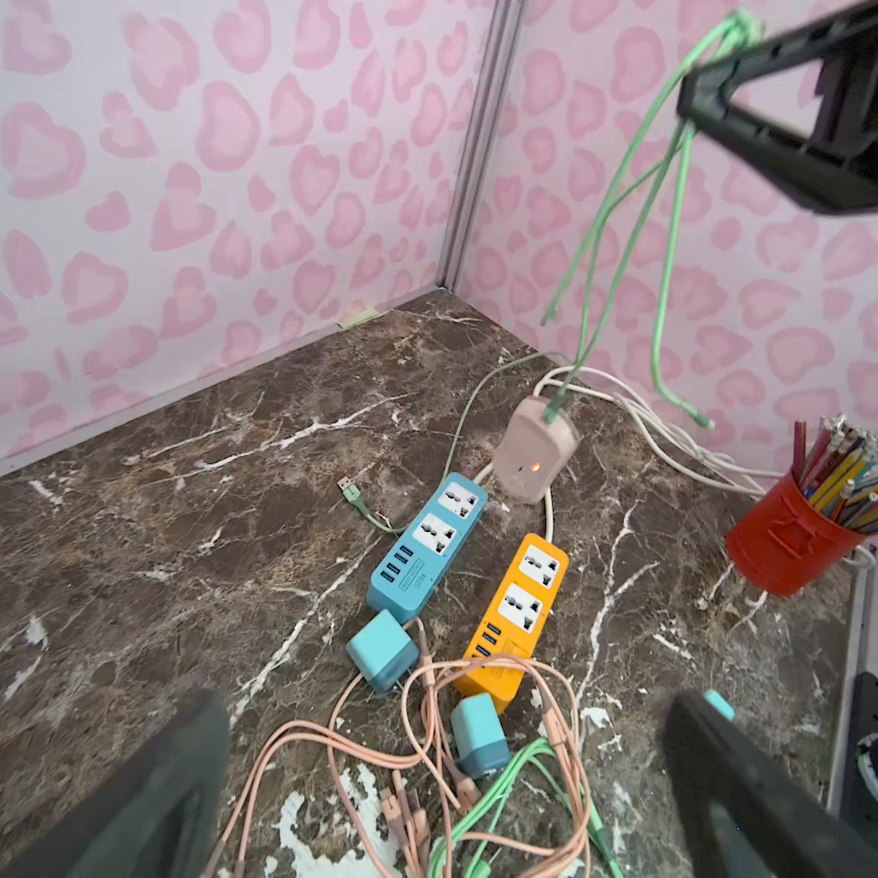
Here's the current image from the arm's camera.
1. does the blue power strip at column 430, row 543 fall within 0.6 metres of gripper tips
yes
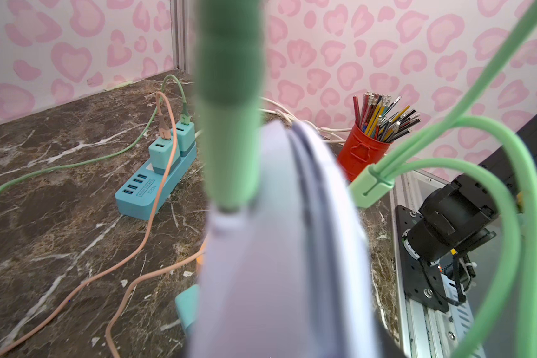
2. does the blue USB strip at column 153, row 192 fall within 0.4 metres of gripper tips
yes
